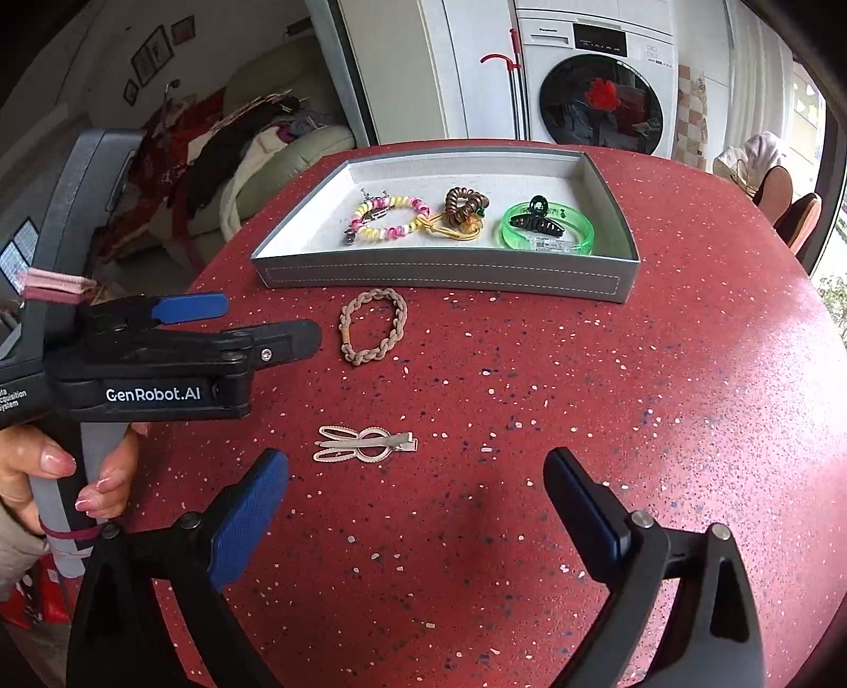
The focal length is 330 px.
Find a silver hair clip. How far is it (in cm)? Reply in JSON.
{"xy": [345, 443], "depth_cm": 16.2}
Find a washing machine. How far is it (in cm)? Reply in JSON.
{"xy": [592, 108], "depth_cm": 78.2}
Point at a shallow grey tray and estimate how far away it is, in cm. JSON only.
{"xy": [433, 256], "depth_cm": 19.6}
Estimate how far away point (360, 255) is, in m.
0.208
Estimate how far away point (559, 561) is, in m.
0.111
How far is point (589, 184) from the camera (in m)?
0.259
